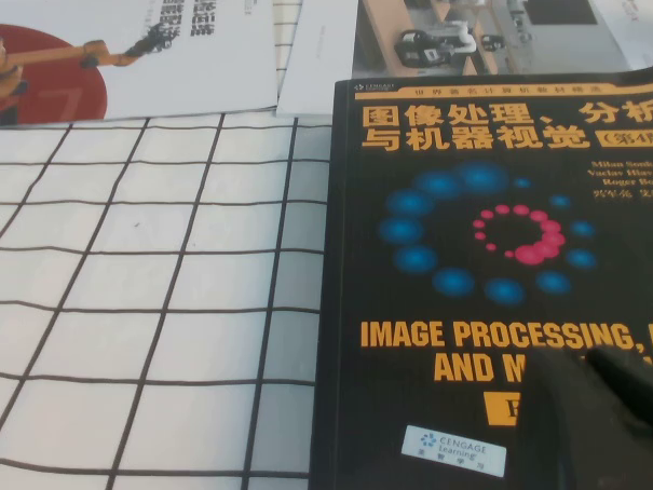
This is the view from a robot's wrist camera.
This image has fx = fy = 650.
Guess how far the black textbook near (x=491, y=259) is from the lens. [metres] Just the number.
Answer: 0.278
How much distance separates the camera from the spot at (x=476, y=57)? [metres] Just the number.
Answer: 0.490
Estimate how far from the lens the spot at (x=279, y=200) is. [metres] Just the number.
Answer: 0.373
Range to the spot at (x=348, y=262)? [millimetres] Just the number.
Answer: 281
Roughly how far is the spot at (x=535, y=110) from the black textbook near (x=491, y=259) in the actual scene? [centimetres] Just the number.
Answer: 12.7
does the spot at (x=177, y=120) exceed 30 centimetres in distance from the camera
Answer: Yep.
